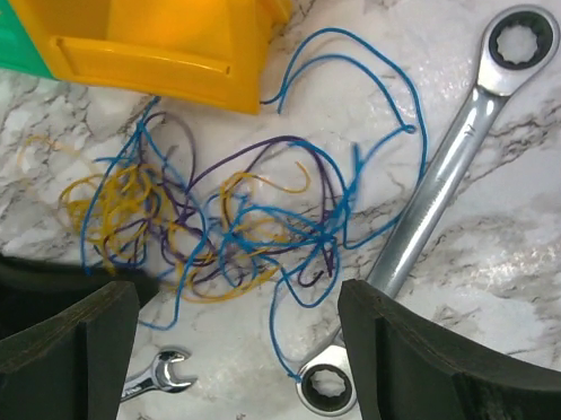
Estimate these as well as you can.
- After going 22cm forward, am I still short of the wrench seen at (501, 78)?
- no
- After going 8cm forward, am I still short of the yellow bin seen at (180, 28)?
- yes
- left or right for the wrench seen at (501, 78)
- right
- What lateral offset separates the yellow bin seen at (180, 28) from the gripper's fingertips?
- left 3.5cm
